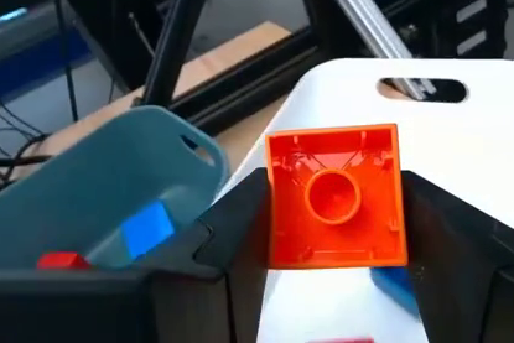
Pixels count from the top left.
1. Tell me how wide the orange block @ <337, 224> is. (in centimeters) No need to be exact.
3 centimeters
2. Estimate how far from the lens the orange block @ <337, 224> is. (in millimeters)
83 millimeters
